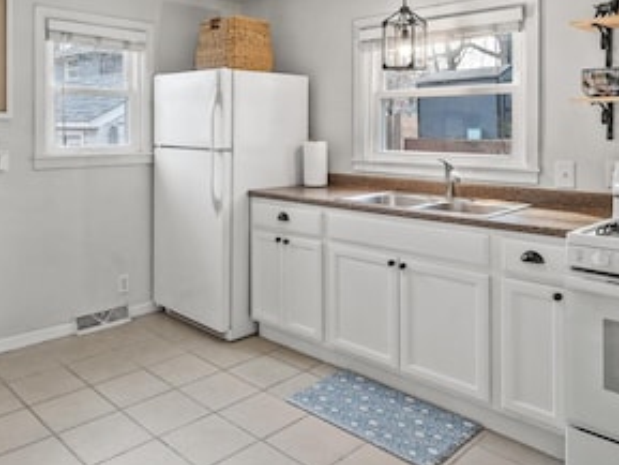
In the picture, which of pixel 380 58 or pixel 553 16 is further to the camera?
pixel 380 58

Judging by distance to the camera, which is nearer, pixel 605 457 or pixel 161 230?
pixel 605 457

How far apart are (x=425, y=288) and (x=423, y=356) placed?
33 cm

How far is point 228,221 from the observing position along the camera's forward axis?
3.75 metres

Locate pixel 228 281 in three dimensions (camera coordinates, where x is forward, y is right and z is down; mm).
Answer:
(3803, -519, 282)

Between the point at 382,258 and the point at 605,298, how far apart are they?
109 cm

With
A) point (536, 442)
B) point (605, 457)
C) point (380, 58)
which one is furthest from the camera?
point (380, 58)

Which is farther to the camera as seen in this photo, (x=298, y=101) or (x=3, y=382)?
(x=298, y=101)

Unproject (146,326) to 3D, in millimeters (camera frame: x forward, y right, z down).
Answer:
(4079, -1097, 603)

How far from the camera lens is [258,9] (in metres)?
4.47

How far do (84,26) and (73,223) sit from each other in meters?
1.27

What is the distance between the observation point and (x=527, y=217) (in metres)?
2.94

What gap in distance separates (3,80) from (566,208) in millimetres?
3143

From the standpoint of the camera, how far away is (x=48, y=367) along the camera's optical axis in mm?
3395

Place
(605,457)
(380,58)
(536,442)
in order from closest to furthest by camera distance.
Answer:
(605,457), (536,442), (380,58)

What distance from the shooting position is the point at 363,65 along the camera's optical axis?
3925 millimetres

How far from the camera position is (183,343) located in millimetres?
3818

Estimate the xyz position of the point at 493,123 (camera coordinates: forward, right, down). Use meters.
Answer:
(3.49, 1.02, -0.63)

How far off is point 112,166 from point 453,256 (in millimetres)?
2287

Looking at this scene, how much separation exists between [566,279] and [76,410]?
7.34 feet

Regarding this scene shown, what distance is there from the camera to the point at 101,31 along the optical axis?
373 cm

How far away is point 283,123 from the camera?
4007mm

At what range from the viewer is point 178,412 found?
2.97 m
